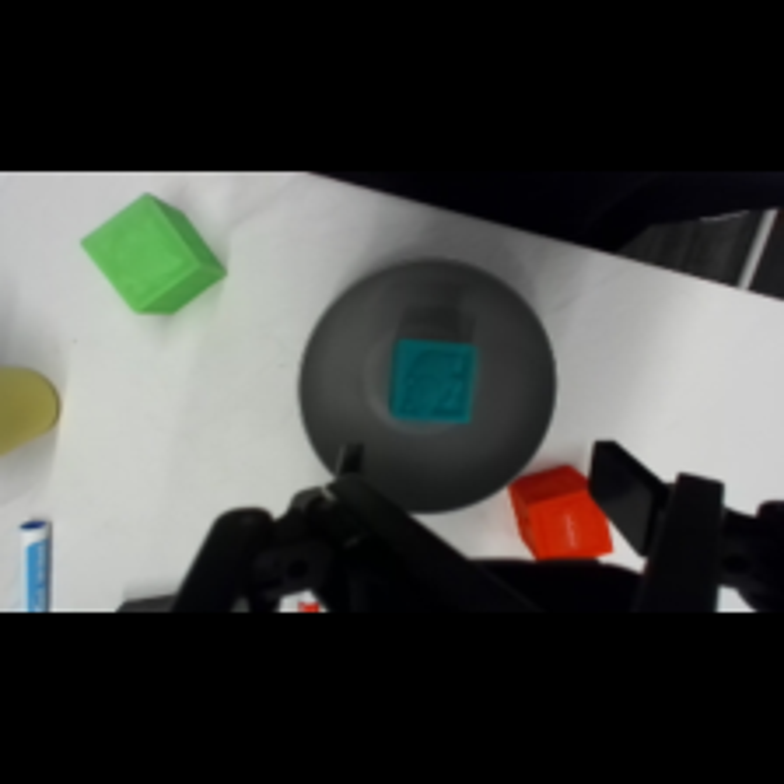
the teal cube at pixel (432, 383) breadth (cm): 6
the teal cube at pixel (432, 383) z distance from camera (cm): 29
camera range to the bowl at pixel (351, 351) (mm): 332
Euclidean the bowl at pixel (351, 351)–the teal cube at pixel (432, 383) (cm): 8
